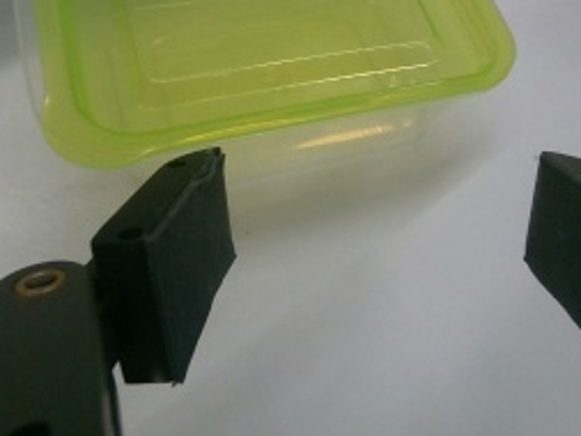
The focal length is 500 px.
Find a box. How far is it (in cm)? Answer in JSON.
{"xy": [253, 30], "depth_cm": 21.7}
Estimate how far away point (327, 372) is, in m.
0.163
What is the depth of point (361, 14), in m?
0.237
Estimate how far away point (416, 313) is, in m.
0.179
